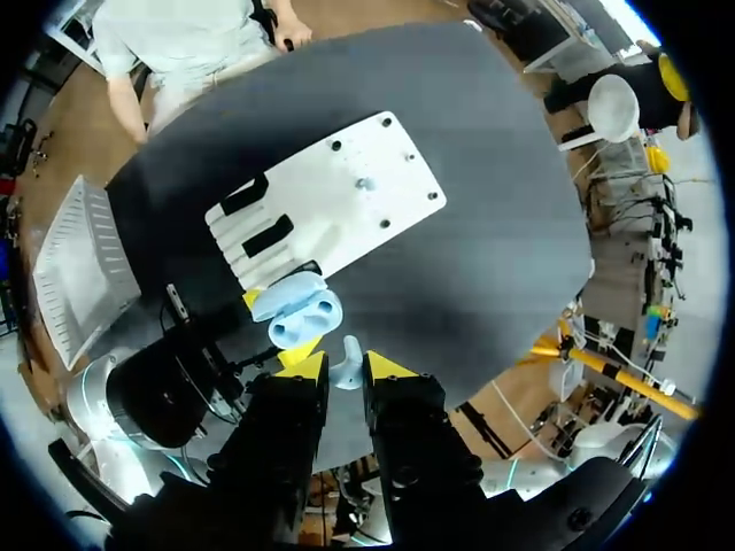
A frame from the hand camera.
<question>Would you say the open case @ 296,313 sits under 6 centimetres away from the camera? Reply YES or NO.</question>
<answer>NO.</answer>
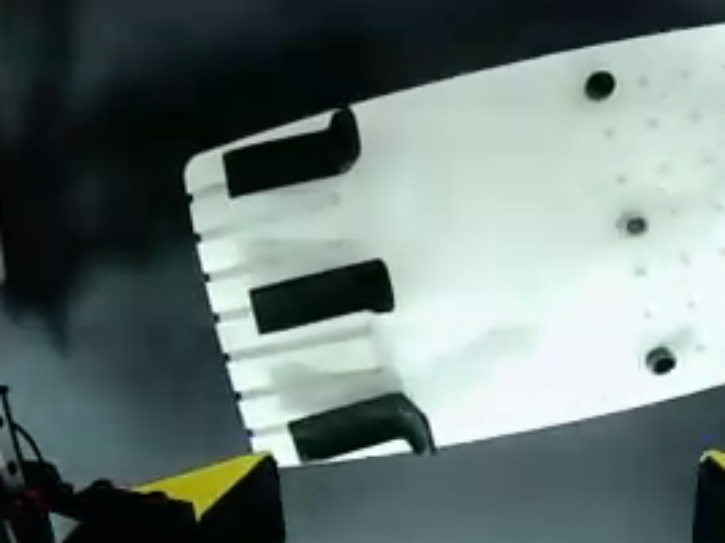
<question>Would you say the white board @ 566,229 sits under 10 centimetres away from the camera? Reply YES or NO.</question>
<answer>NO.</answer>
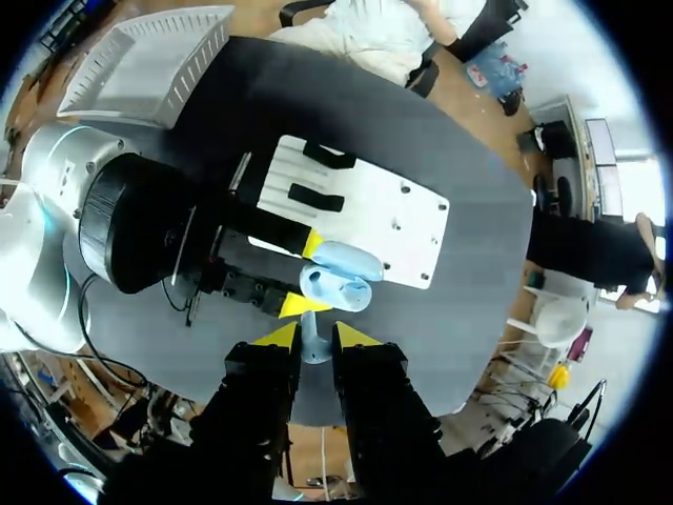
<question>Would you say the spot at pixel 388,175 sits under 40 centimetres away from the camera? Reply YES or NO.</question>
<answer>YES.</answer>
